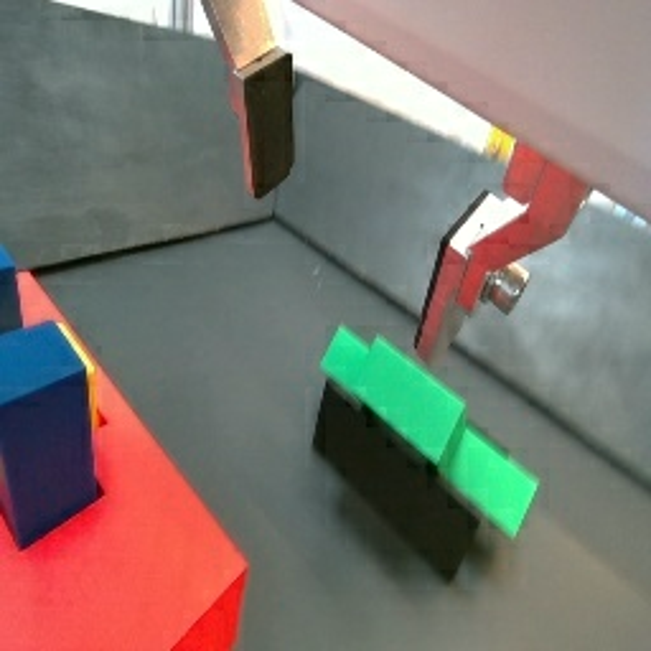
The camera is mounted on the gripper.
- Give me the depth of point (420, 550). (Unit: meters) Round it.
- 0.26 meters
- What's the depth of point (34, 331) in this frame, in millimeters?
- 156 millimeters
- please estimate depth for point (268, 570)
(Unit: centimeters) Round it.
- 23 centimeters
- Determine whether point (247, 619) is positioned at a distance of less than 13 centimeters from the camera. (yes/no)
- no
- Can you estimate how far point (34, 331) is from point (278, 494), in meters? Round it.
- 0.17 meters
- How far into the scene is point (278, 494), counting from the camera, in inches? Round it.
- 11 inches
